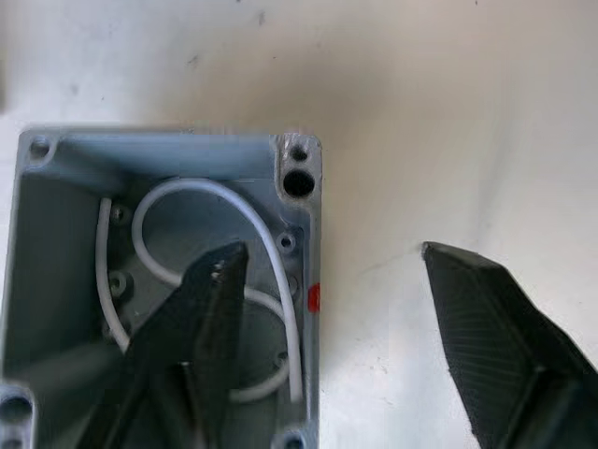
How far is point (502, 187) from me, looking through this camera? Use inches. 5.0 inches
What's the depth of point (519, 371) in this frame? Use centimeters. 6.1 centimeters
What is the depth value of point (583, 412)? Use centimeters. 5.6 centimeters
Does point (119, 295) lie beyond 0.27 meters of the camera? no
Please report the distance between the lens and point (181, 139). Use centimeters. 8.8 centimeters
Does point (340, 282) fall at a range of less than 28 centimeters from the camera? yes
